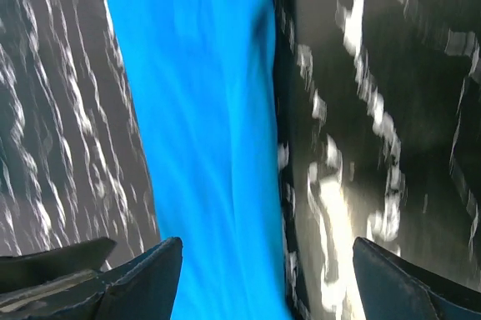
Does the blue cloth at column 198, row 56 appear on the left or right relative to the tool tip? left
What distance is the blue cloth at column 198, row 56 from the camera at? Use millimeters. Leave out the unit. 248
